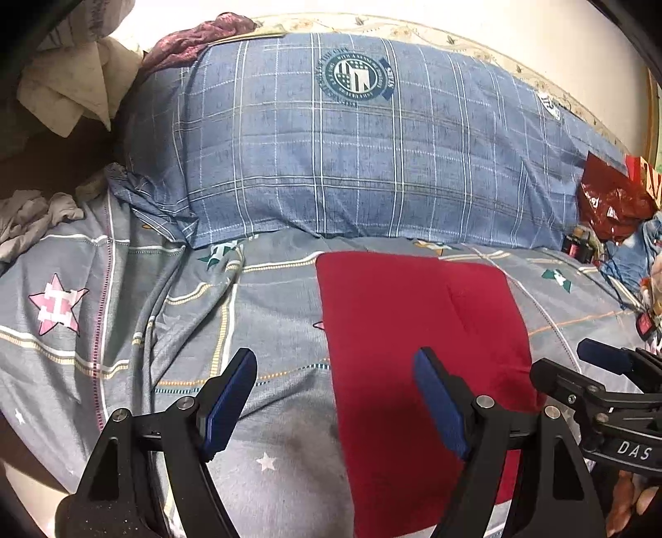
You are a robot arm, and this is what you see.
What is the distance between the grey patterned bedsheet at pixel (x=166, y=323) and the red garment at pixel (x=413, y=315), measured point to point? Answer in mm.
294 mm
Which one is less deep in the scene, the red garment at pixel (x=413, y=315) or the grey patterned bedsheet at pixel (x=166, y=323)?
the red garment
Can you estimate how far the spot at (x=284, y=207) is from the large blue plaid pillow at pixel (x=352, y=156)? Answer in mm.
158 mm
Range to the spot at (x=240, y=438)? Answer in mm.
190 mm
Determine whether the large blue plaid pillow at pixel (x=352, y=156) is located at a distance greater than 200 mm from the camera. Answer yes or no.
yes
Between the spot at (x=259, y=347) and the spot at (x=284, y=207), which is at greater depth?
the spot at (x=284, y=207)
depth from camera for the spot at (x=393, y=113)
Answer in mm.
407 mm
